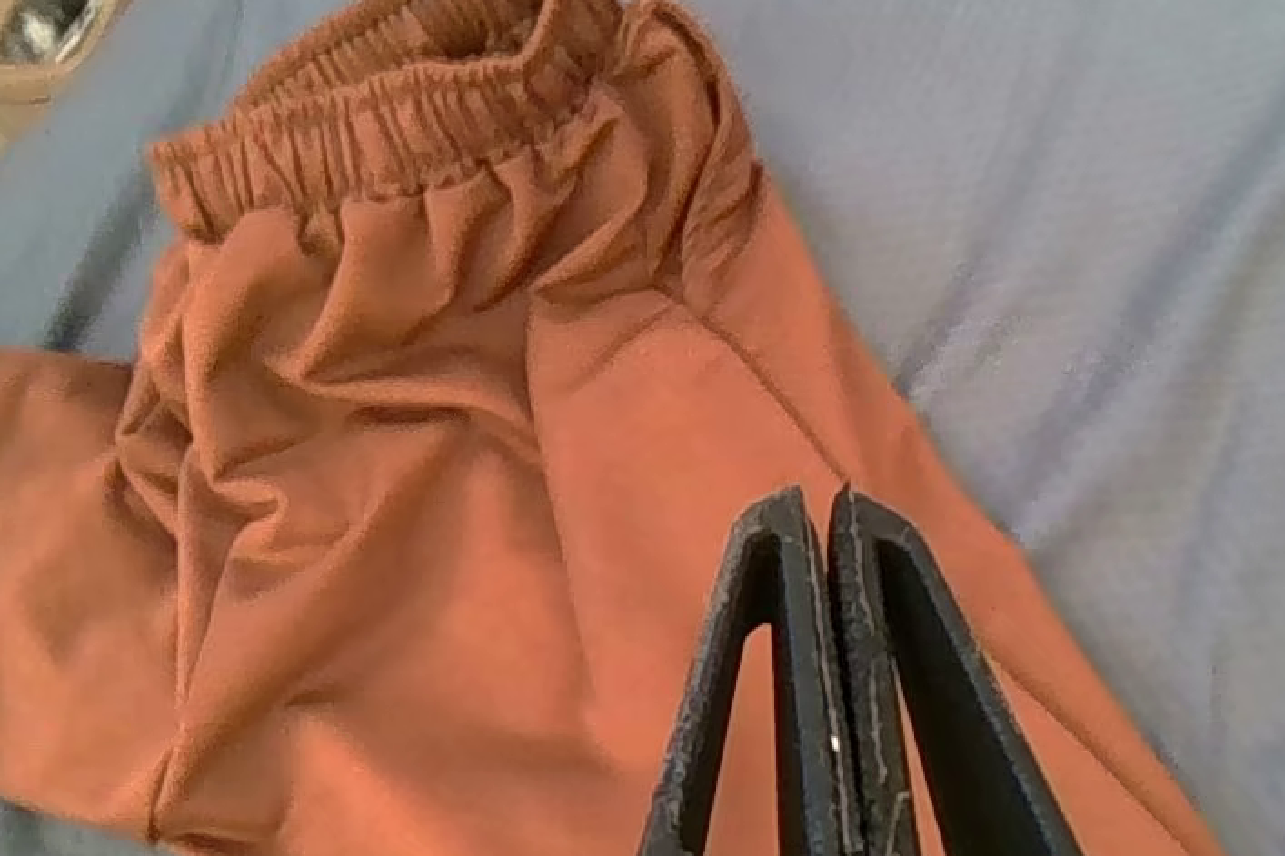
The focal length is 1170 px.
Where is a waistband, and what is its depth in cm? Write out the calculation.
Pixel: (433, 79)
Opposite edges: (335, 14), (440, 182)
Apparent size = sqrt((440 - 335)**2 + (182 - 14)**2) = 198 px
True size ~ 7.0 cm
Distance = focal length * true size / apparent size = 1170 * 7.0 / 198 = 41.4 cm
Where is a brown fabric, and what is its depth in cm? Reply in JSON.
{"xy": [255, 587], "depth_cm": 39.4}
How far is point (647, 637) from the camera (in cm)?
36.5
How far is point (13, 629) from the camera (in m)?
0.41
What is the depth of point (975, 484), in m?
0.39
